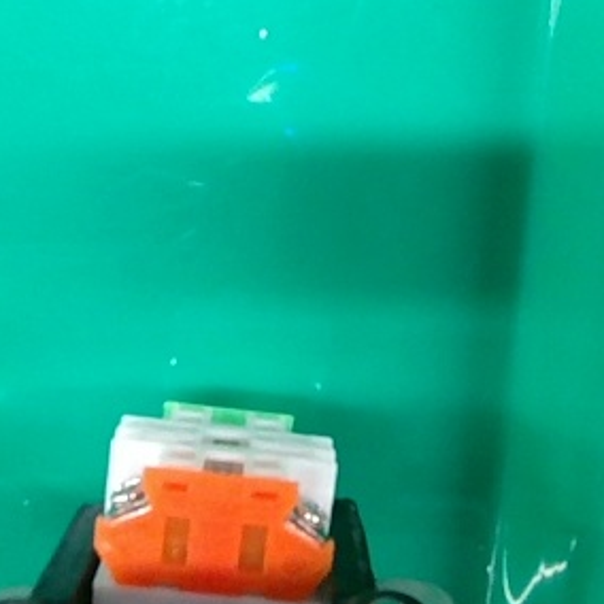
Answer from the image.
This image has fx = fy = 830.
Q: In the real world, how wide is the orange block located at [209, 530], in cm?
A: Something like 2 centimetres.
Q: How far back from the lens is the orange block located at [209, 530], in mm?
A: The camera is 125 millimetres from the orange block located at [209, 530].
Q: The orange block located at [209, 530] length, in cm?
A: 4 centimetres, roughly.
